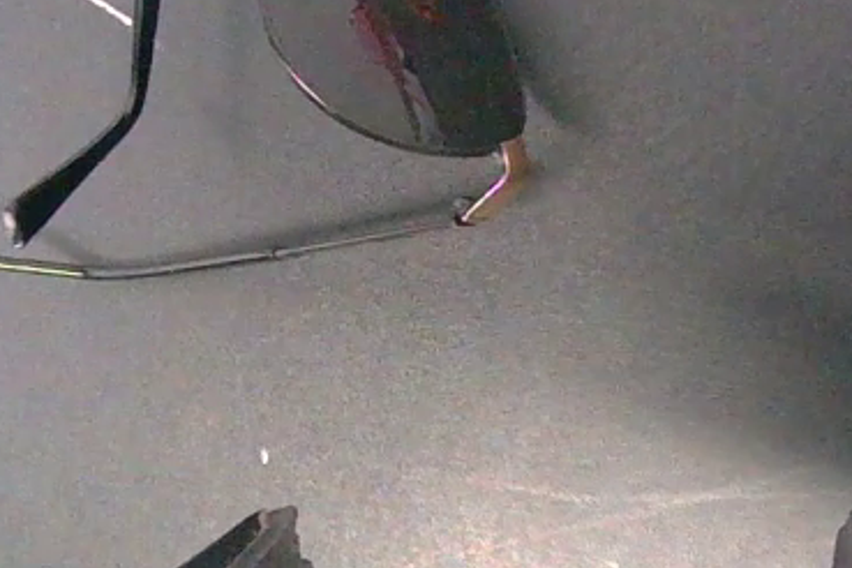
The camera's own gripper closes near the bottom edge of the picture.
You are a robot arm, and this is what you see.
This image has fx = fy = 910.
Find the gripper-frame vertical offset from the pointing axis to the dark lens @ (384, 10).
Up: 0.042 m.
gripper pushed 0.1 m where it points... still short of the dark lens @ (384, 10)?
No.
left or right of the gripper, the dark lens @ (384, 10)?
Left.
